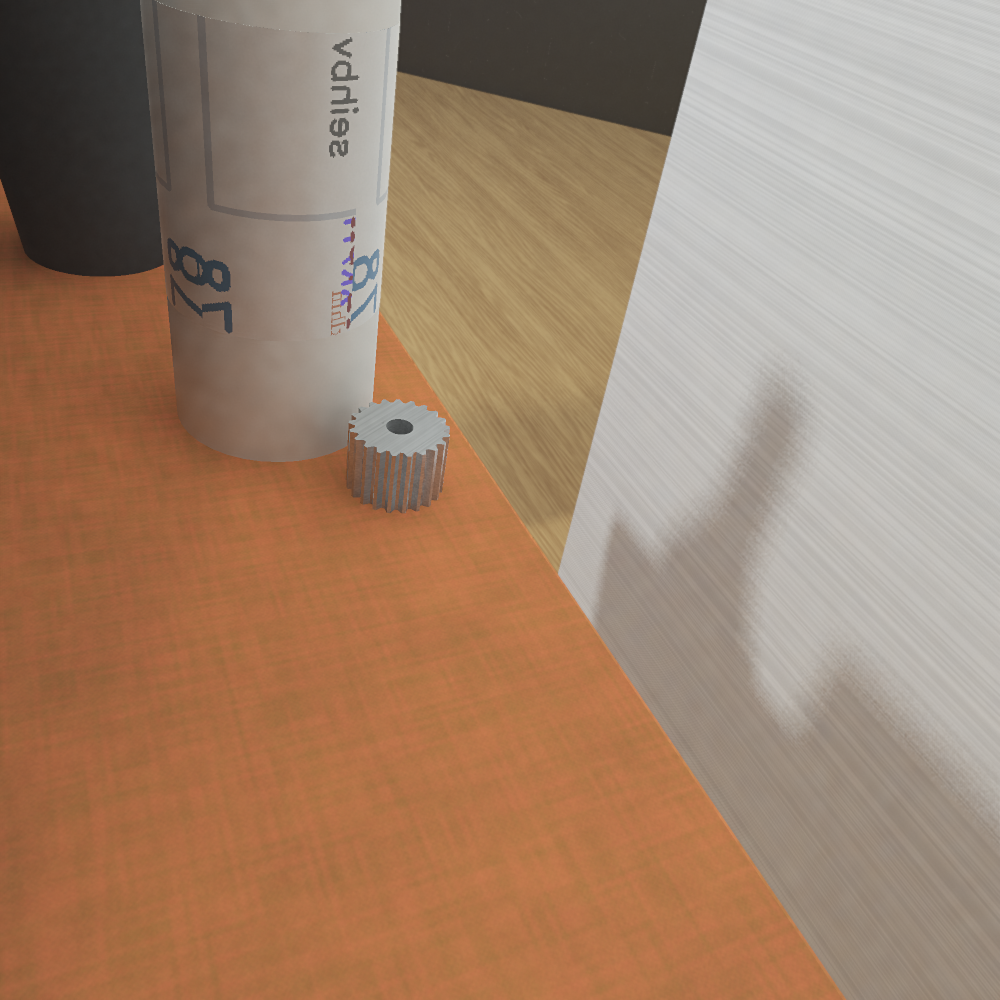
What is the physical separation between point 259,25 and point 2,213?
0.23 meters

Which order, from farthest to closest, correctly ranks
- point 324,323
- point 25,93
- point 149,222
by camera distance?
point 149,222
point 25,93
point 324,323

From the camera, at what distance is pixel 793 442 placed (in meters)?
0.63

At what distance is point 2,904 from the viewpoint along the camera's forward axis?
0.497 ft

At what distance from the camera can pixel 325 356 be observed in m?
0.24

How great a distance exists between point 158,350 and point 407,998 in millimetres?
222

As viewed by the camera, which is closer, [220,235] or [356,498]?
[220,235]

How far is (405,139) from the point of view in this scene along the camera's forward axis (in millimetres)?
2728

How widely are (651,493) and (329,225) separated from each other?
0.61 meters

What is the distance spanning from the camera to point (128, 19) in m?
0.28

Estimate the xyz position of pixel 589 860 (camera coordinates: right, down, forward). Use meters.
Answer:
(0.018, 0.071, 0.174)

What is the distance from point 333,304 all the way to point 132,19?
5.11 inches

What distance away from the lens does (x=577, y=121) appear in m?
3.19

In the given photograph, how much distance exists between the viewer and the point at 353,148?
0.698 ft

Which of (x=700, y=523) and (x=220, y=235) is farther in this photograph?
(x=700, y=523)

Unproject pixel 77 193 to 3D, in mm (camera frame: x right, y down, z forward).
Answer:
(-147, -106, 306)

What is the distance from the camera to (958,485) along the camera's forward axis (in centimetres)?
51.6

